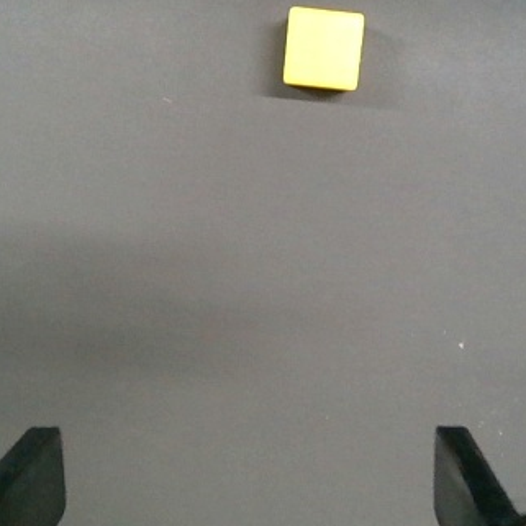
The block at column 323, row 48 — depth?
42.1 cm
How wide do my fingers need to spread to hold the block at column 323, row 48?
5.2 cm
